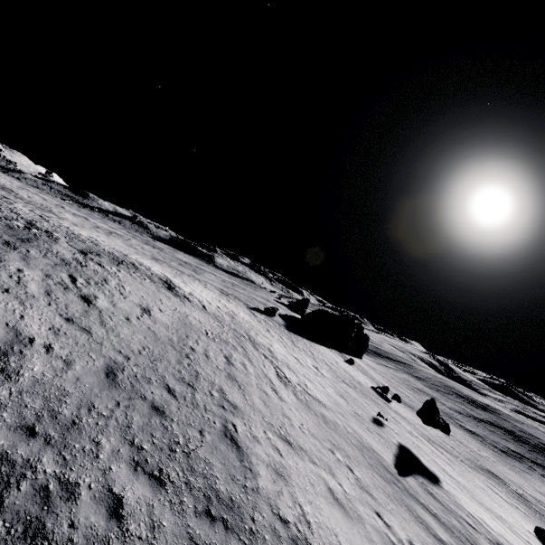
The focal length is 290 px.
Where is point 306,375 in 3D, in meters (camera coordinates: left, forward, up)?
(-2.62, 22.49, -8.01)

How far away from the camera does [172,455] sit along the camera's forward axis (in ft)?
23.6

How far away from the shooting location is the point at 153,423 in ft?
25.6

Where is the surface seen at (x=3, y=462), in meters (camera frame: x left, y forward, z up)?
(4.79, 5.09, -3.38)

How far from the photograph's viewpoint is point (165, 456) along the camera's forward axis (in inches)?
278

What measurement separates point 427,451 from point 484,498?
4459mm

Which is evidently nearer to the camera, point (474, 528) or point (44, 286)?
point (44, 286)

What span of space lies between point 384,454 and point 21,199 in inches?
2035

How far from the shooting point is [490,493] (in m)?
25.8

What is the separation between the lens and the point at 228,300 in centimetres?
3558

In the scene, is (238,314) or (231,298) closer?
(238,314)

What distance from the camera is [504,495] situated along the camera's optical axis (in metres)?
28.7

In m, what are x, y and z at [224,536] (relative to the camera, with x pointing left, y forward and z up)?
(1.02, 6.11, -5.55)

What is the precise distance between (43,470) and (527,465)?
7004cm

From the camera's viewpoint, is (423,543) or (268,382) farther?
(268,382)

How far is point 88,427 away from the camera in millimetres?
6589

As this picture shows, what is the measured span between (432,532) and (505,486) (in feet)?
104

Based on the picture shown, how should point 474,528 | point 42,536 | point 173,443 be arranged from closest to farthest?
point 42,536 → point 173,443 → point 474,528

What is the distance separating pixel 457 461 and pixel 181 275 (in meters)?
36.6

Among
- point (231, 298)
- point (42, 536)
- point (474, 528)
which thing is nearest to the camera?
point (42, 536)

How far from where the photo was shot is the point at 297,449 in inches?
433

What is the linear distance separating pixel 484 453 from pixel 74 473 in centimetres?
5790

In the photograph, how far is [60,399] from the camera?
687 centimetres
